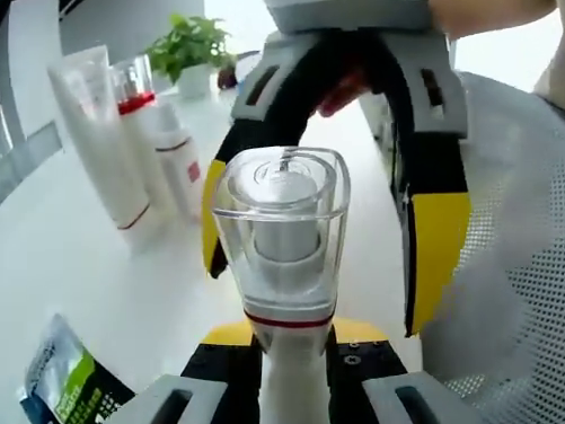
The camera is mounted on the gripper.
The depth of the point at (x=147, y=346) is 126 mm.
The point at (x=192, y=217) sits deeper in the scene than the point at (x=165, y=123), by 58 mm.
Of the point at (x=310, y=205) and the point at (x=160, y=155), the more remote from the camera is the point at (x=160, y=155).
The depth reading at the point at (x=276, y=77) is 100 mm.
